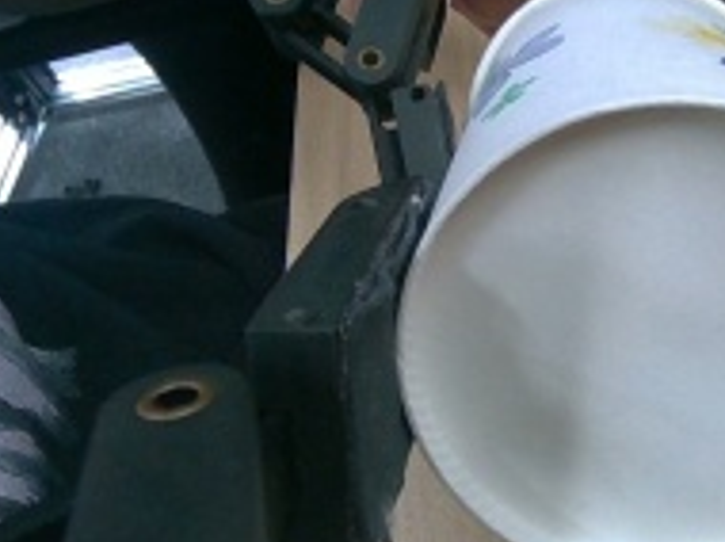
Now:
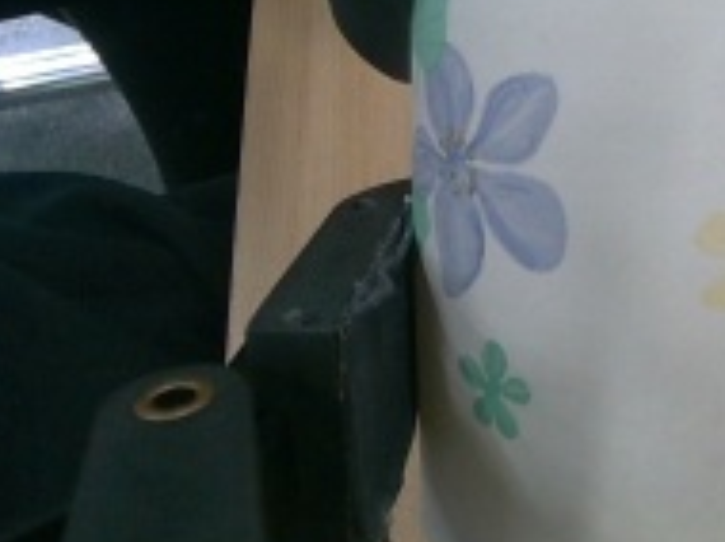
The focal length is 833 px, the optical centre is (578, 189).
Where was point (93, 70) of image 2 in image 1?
[155, 82]
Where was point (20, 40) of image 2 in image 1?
[90, 54]
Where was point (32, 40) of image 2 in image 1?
[100, 53]
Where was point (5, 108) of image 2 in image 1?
[76, 119]
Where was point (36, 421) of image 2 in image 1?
hidden
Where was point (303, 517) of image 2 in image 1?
on the gripper
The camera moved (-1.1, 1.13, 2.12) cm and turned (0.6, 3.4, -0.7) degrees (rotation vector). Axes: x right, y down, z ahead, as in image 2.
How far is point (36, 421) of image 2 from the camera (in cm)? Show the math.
In image 1: hidden, so can't triangulate
Depth ≈ 23.8 cm
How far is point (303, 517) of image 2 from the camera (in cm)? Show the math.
In image 1: it moves with the camera, so can't triangulate
Depth ≈ 7.1 cm
